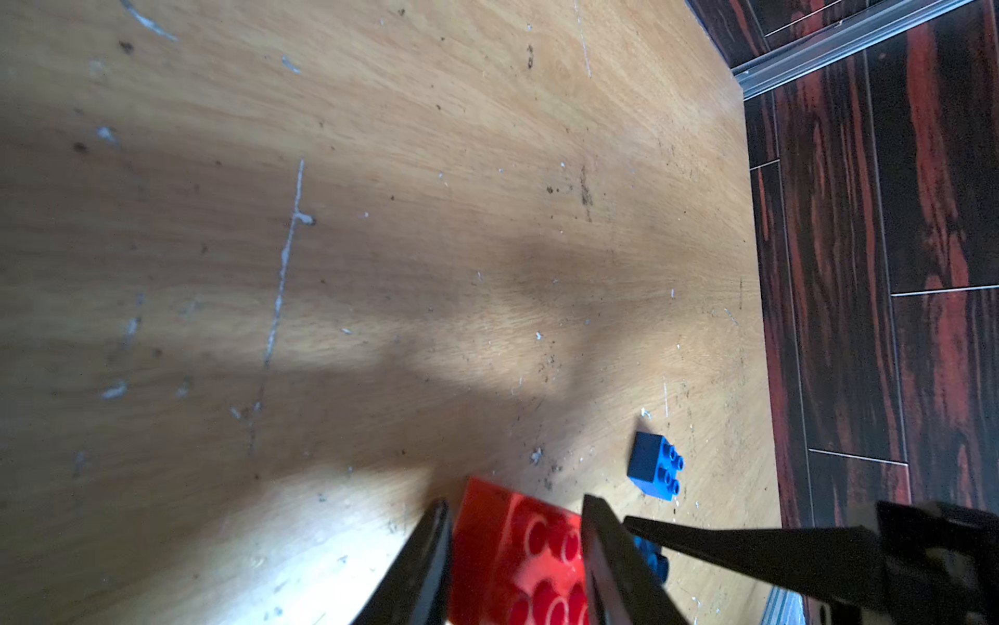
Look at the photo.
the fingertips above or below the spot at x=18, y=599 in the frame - above
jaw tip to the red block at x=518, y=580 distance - 0.014 metres
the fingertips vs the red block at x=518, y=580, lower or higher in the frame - higher
